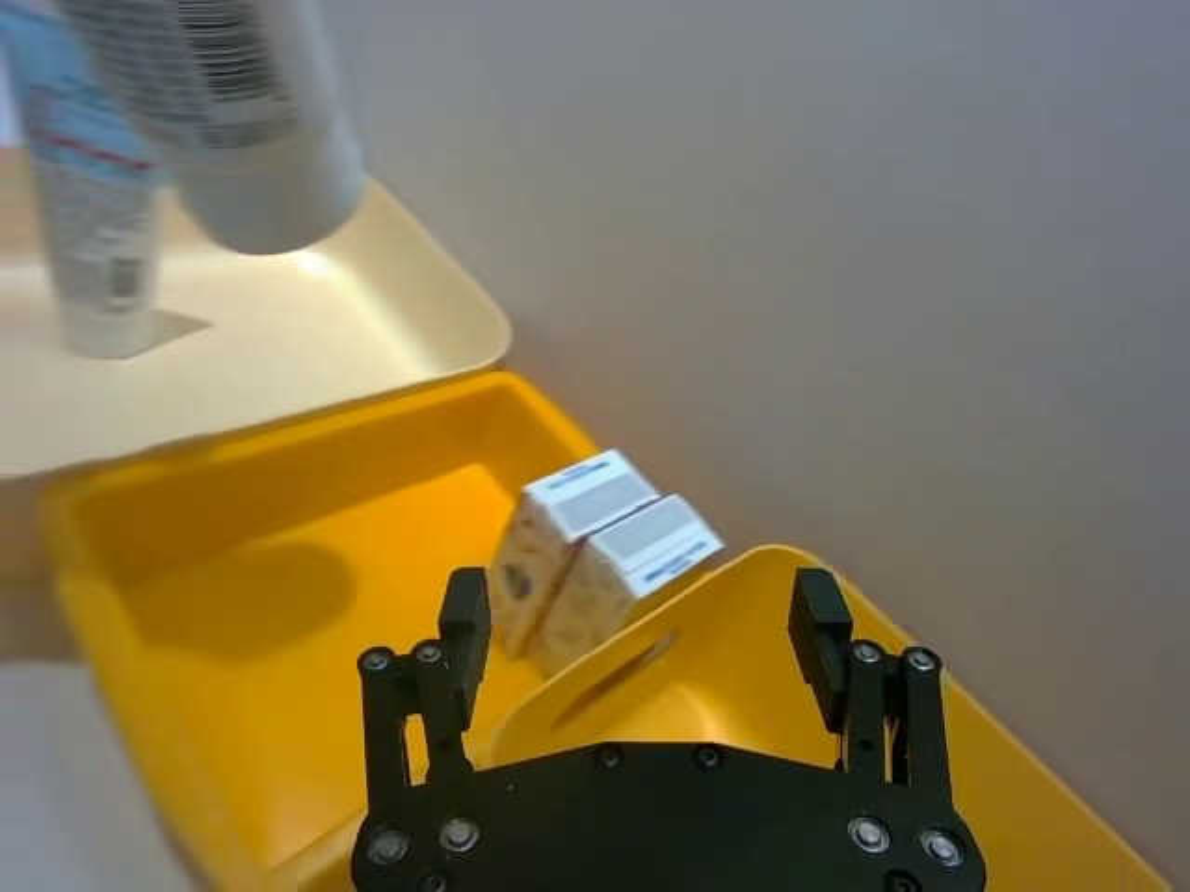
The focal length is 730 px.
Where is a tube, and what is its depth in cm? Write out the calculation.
Pixel: (225, 82)
Edges: (142, 135), (333, 81)
Size in the image = √((333 − 142)² + (135 − 81)²) = 198 px
Real size ≈ 4.6 cm
Depth = focal length × real size ÷ size in the image = 730 × 4.6 ÷ 198 = 17.0 cm
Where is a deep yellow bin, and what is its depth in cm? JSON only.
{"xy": [233, 567], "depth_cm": 35.6}
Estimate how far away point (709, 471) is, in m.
0.382
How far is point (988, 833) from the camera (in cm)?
31.1
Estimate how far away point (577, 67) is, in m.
0.374
